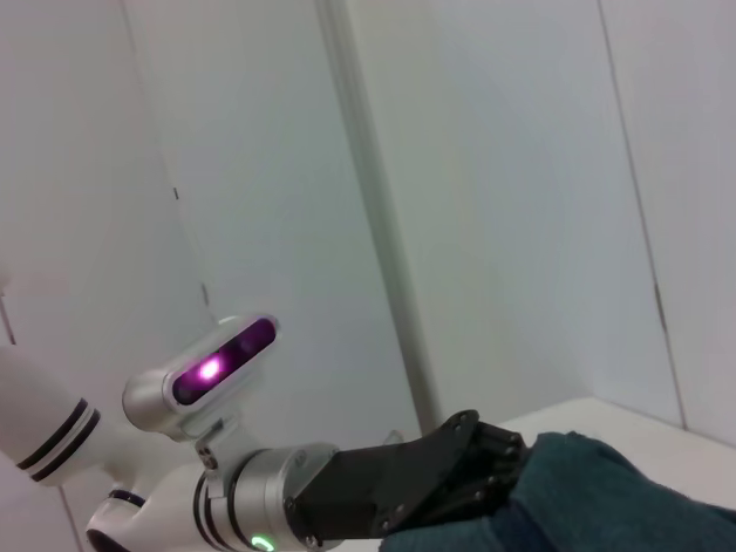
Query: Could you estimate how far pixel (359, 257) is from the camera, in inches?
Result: Roughly 55.6 in from the viewpoint.
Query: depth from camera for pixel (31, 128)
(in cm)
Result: The depth is 132.1 cm.
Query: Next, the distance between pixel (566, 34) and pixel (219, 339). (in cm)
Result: Around 52.7 cm, point to point.
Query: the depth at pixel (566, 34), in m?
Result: That's 0.733 m.
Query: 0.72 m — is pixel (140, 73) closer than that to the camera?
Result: nope
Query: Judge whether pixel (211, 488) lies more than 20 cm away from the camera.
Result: yep
